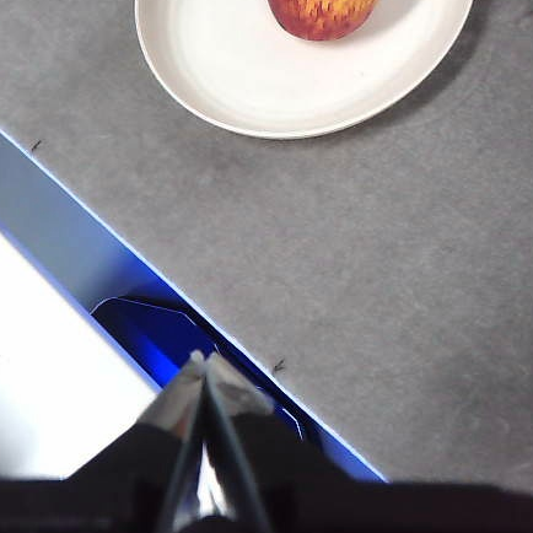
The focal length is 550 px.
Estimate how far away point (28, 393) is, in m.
0.345
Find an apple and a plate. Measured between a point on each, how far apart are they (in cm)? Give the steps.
Apple: at (317, 5), depth: about 29.9 cm
Plate: at (216, 48), depth: about 35.9 cm
Gap across the image: about 5.3 cm
Depth gap = 35.9 - 29.9 = 6.0 cm
Straight-line distance = sqrt(gap across the image^2 + depth gap^2) = sqrt(5.3^2 + 6.0^2) = 8.0 cm
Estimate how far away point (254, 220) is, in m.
0.333
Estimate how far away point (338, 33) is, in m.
0.321
